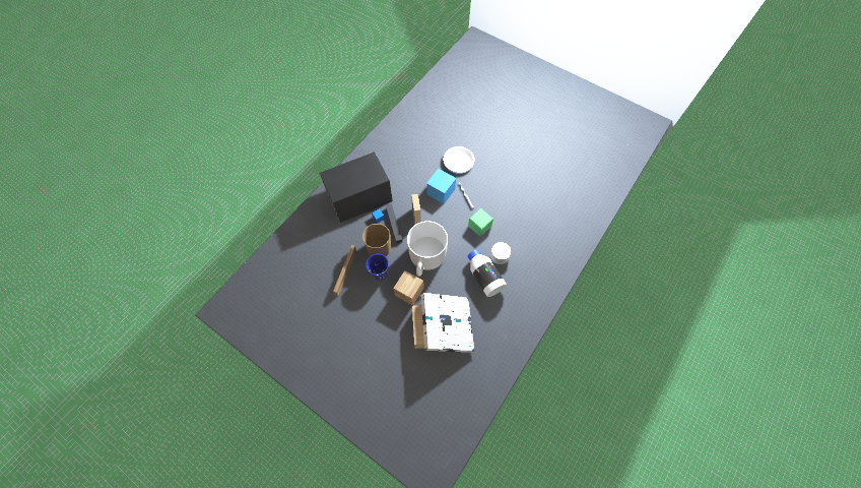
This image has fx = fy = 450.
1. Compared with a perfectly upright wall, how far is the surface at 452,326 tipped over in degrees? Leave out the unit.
61
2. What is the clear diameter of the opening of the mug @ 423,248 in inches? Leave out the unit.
3.3
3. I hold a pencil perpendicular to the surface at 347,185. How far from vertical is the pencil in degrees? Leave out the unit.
0
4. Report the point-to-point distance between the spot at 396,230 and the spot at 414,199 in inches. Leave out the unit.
3.3
